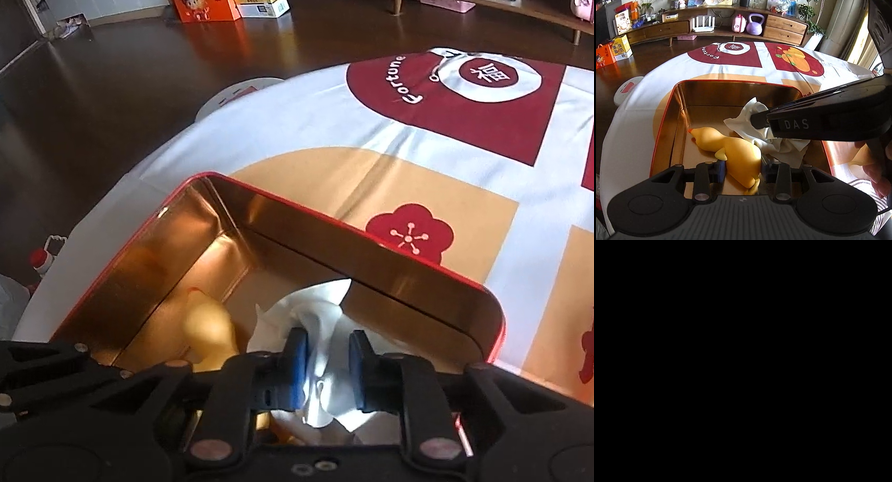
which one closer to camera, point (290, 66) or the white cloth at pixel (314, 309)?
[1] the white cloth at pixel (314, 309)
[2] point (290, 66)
[1] the white cloth at pixel (314, 309)

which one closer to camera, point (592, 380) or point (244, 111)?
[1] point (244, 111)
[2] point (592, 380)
[2] point (592, 380)

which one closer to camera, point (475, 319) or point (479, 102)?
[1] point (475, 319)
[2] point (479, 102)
[1] point (475, 319)

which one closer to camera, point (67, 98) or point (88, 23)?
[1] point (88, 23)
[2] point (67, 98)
[2] point (67, 98)

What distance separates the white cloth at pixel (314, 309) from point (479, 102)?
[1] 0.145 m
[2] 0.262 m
[2] 0.262 m

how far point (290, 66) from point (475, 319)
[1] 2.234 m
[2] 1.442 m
[2] 1.442 m

